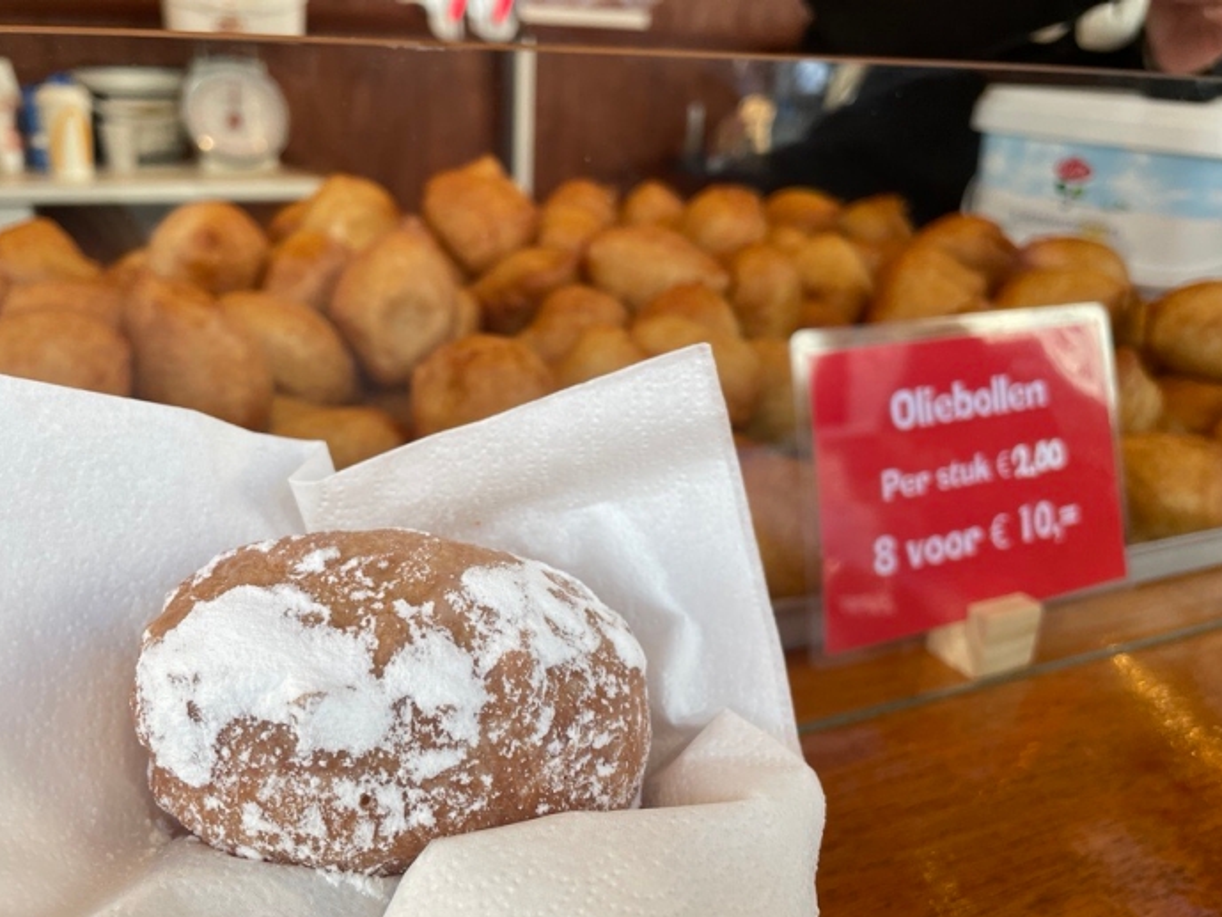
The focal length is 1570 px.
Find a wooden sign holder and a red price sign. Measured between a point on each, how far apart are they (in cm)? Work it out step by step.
Wooden sign holder: pixel (990, 637), depth ~ 58.9 cm
Red price sign: pixel (962, 469), depth ~ 59.8 cm
Difference in the image plane ~ 6.4 cm
Depth difference = 59.8 - 58.9 = 0.9 cm
Straight-line distance = sqrt(difference in the image plane**2 + depth difference**2) = sqrt(6.4**2 + 0.9**2) = 6.5 cm
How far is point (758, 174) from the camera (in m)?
0.663
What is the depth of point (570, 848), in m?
0.383
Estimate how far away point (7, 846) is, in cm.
39.5
